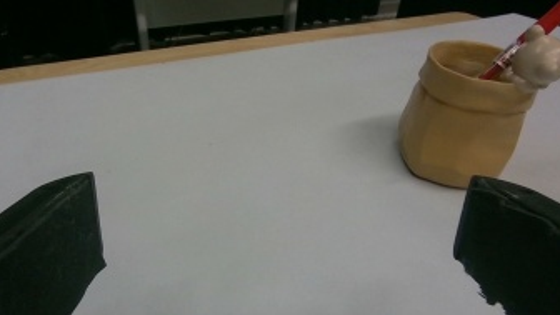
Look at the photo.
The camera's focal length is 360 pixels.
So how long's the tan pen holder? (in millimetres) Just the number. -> 109
